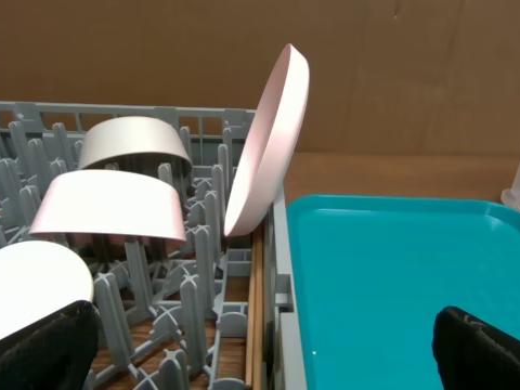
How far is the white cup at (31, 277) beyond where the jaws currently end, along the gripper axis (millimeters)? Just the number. 71
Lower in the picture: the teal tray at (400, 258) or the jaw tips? the jaw tips
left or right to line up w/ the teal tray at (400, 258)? right
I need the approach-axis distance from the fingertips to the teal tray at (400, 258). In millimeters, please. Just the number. 237
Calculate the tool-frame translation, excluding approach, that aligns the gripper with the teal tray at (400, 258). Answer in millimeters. 142 right / 152 down
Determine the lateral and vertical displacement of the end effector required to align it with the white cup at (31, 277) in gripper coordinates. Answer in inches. 4.7 left / 1.7 down
